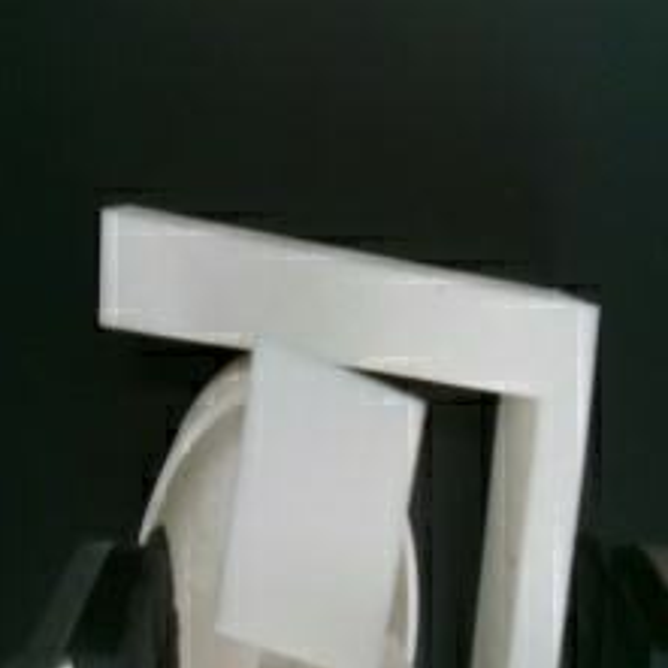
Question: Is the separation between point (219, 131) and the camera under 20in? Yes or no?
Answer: yes

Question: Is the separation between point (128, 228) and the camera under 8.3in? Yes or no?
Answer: yes

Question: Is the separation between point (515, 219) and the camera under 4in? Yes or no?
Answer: no

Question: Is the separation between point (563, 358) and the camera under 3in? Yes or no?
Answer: no

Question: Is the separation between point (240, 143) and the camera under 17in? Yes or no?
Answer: yes

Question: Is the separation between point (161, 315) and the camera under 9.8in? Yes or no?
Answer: yes

